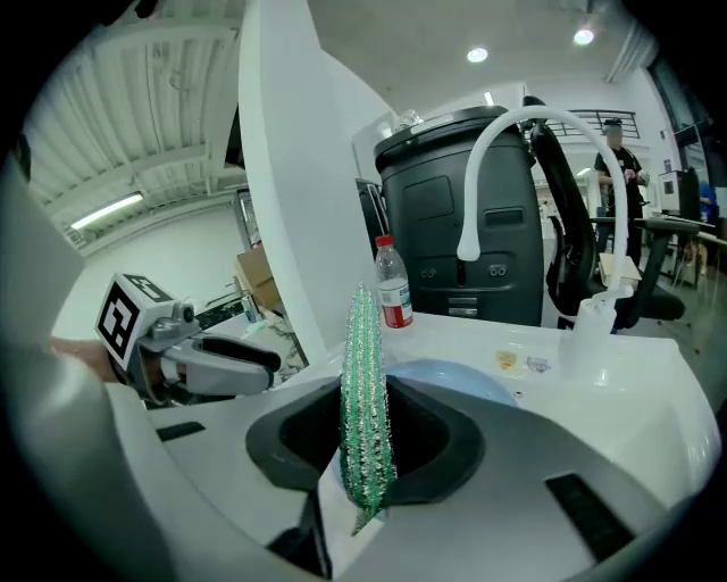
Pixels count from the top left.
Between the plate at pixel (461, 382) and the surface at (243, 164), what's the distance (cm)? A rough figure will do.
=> 336cm
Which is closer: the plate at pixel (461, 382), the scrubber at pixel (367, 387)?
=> Going with the scrubber.
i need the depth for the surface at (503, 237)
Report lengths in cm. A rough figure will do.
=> Around 42cm.
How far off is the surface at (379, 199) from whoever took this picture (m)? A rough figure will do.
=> Maybe 0.95m.
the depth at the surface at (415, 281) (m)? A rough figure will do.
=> It's about 0.64m away.
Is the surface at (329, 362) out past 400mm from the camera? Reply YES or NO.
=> NO
